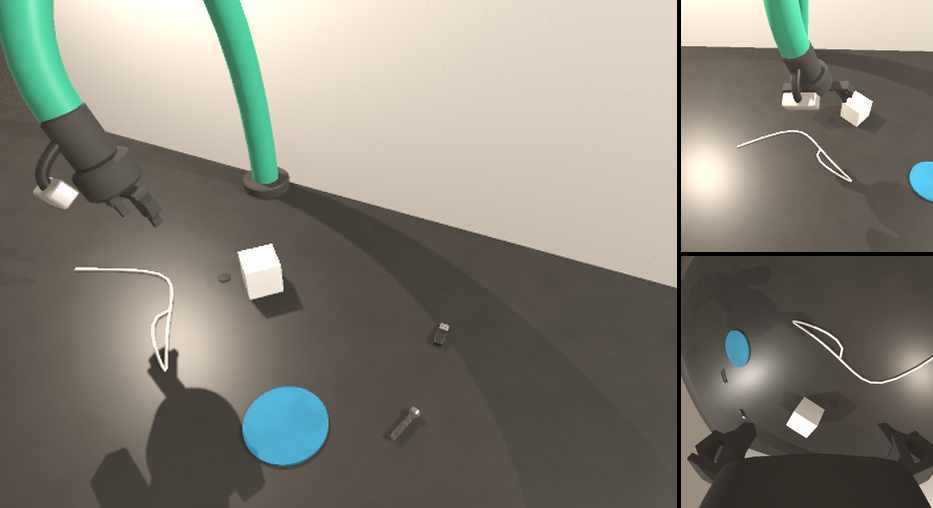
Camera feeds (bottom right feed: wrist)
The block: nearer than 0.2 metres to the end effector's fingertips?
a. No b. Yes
b
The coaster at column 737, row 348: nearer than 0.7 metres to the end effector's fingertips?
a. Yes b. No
a
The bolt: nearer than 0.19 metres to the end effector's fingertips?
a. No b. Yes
a
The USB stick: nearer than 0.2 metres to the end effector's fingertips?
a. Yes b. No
b
